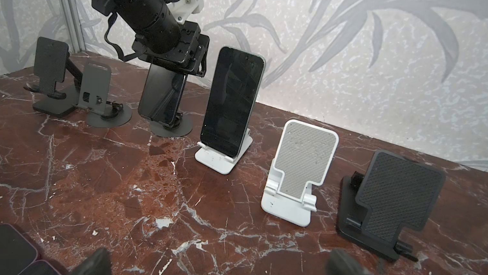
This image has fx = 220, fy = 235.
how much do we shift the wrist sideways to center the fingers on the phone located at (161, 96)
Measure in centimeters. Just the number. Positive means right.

-10.0

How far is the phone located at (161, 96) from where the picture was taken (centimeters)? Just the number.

37.9

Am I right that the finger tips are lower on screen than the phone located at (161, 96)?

yes

